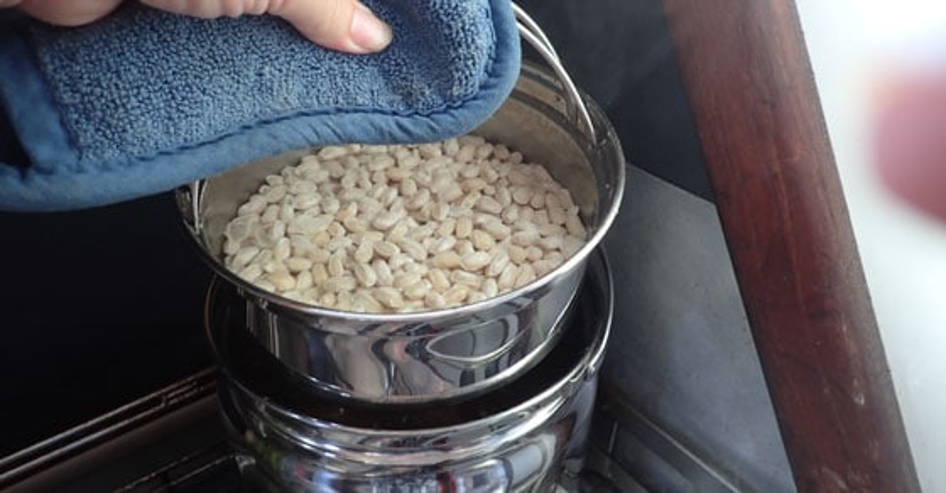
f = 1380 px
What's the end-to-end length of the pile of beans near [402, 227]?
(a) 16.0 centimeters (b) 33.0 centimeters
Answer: a
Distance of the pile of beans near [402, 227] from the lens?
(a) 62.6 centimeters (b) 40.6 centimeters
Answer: a
